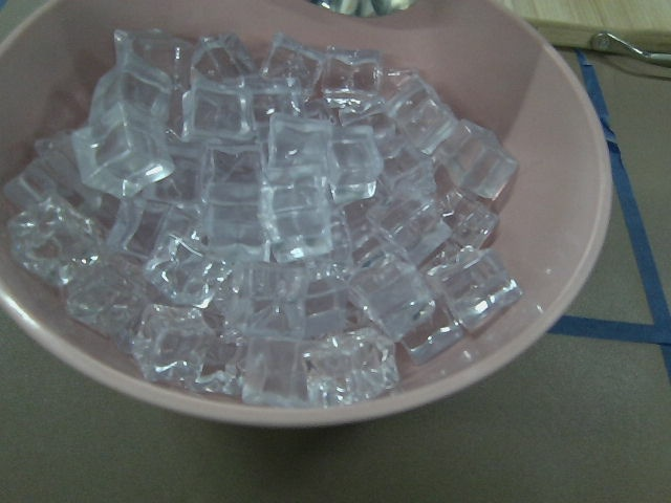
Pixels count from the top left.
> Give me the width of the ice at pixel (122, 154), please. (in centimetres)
3.2
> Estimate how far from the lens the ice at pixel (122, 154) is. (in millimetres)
163
